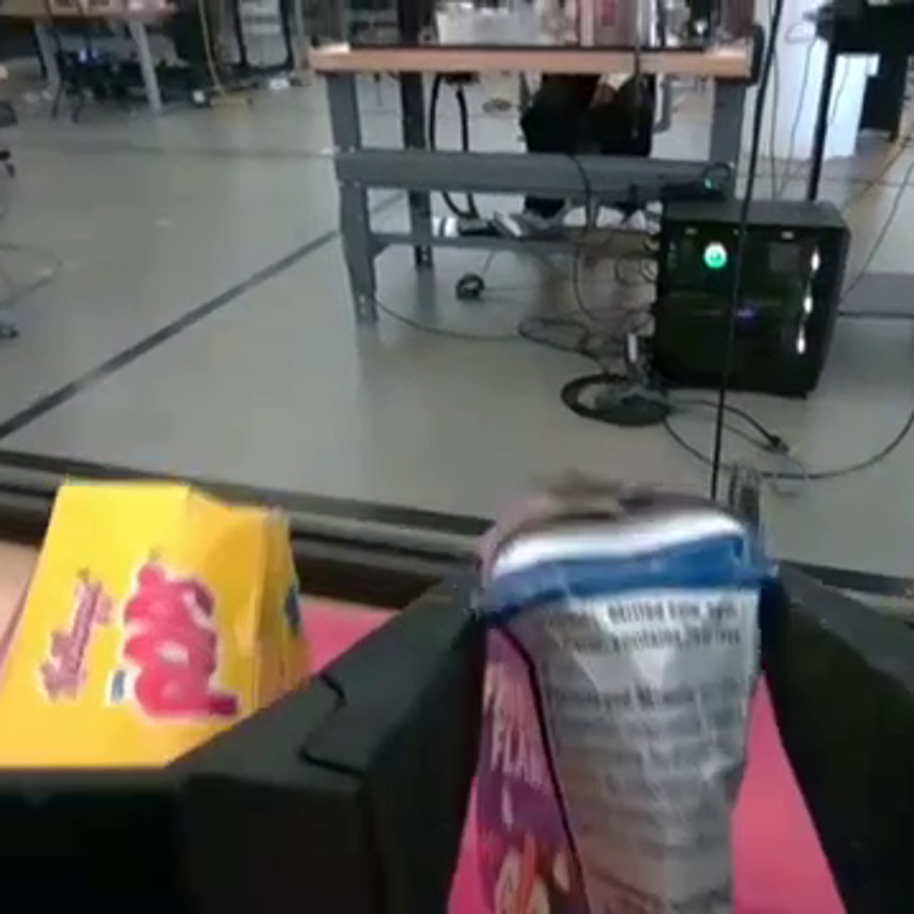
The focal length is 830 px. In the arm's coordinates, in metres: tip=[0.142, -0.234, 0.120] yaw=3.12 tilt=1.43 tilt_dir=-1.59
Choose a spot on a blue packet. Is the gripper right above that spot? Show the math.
Blue packet: pixel (612, 686)
Going straight down, the gripper lands at: (621, 600)
Error right in the picture ≈ -0.003 m
Error up in the picture ≈ -0.019 m
Picture right, in the arm's axes = (cos(yaw), sin(yaw)) = (cos(3.12), sin(3.12)) = (-1.000, 0.022)
Picture up, in the arm's axes = (-sin(yaw), cos(yaw)) = (-0.022, -1.000)
Move = error right * picture right + error up * picture up = -0.003 * (-1.000, 0.022) + (-0.019) * (-0.022, -1.000) = (0.003, 0.019) m
Goal = tip + move = (0.142, -0.234) + (0.003, 0.019) = (0.145, -0.215) m
Distance to move = sqrt(0.003^2 + 0.019^2) = 0.019 m
Lined up (within 0.02 m)? 0.019 < 0.02, so yes
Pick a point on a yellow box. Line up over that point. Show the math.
Yellow box: pixel (141, 632)
Going straight down, the gripper lands at: (621, 600)
Error right in the picture ≈ -0.055 m
Error up in the picture ≈ -0.017 m
Picture right, in the arm's axes = (cos(yaw), sin(yaw)) = (cos(3.12), sin(3.12)) = (-1.000, 0.022)
Picture up, in the arm's axes = (-sin(yaw), cos(yaw)) = (-0.022, -1.000)
Move = error right * picture right + error up * picture up = -0.055 * (-1.000, 0.022) + (-0.017) * (-0.022, -1.000) = (0.055, 0.016) m
Goal = tip + move = (0.142, -0.234) + (0.055, 0.016) = (0.197, -0.218) m
Distance to move = sqrt(0.055^2 + 0.016^2) = 0.057 m
Lined up already (within 0.02 m)? 0.057 >= 0.02, so no
